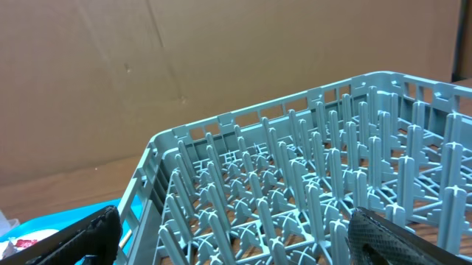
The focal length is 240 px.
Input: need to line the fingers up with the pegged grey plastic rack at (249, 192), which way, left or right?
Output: right
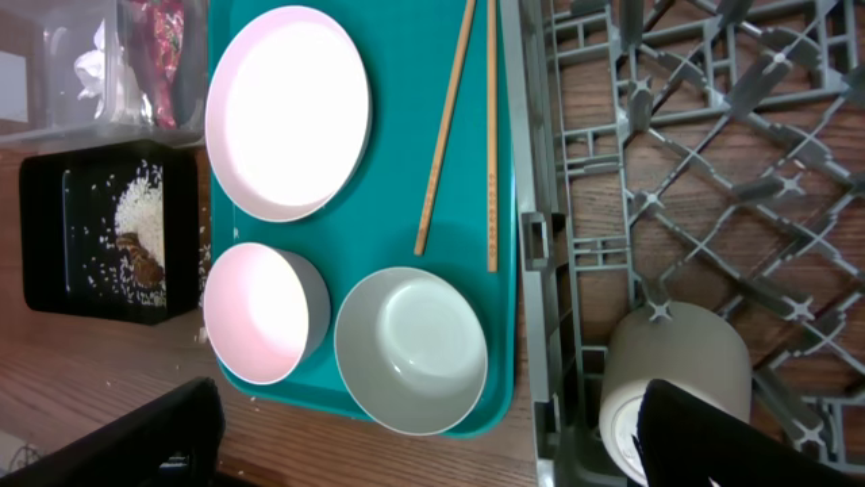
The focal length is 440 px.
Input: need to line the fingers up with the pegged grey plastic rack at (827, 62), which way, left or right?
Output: right
